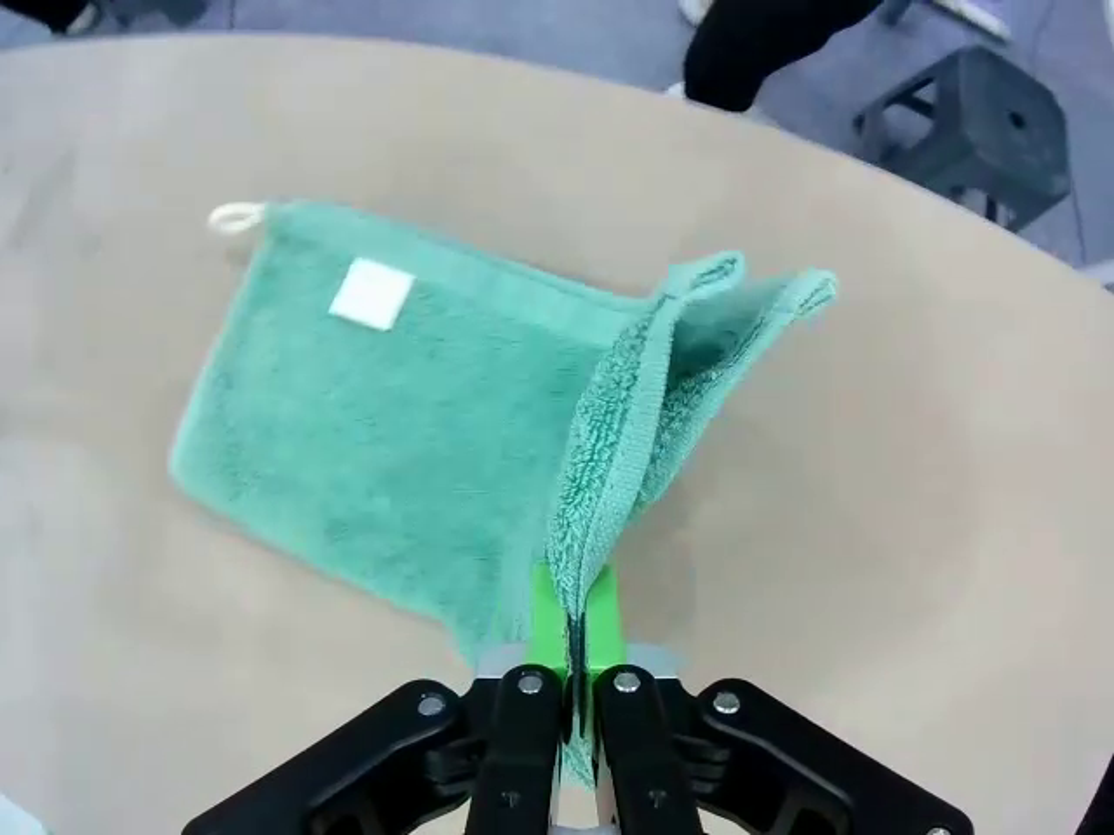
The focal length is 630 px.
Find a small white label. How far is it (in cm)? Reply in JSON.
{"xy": [369, 291], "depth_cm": 29.8}
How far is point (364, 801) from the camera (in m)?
0.082
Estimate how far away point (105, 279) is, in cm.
30.5
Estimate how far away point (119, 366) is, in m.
0.306
